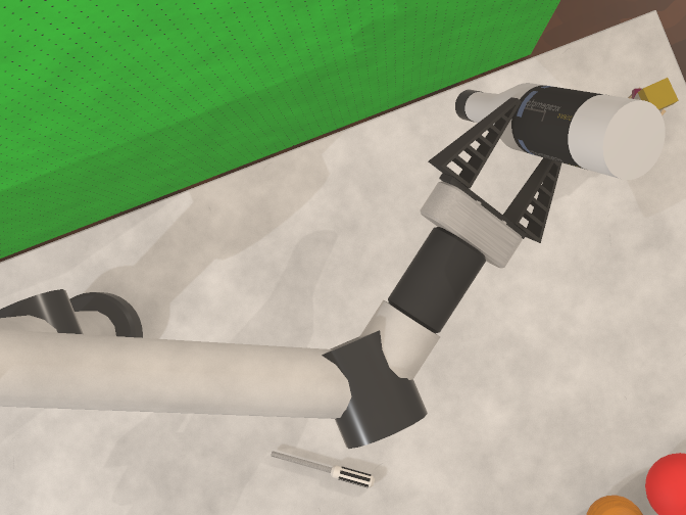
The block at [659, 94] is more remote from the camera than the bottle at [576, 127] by 21.6 cm.
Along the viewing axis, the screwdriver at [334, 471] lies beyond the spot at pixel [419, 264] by 23.2 cm.
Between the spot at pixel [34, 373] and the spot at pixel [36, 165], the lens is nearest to the spot at pixel [34, 373].
